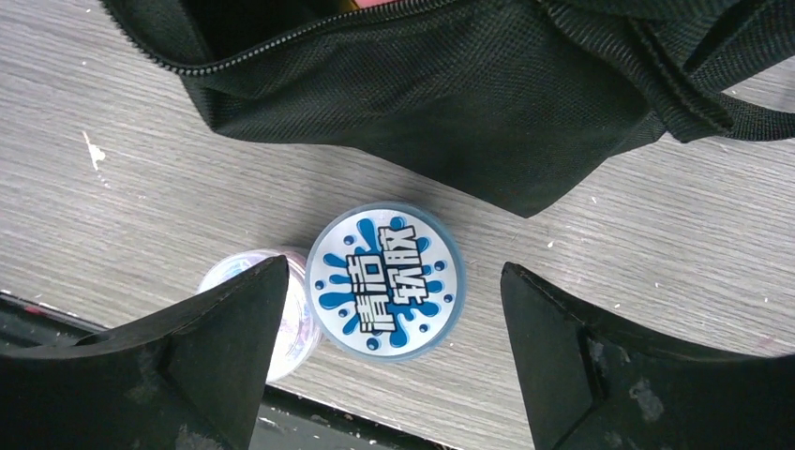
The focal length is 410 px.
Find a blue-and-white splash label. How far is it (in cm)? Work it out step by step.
Location: (384, 271)
Edges: (308, 277), (458, 289)
Span in the image = √((458 − 308)² + (289 − 277)²) = 150 px
Real span ≈ 6.0 cm
Depth = focal length × real span ÷ span in the image = 410 × 6.0 ÷ 150 = 16.4 cm
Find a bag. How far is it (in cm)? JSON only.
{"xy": [495, 93], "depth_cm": 9.8}
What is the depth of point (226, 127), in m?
0.124
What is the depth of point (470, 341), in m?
0.229
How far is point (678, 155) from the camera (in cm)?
21.5
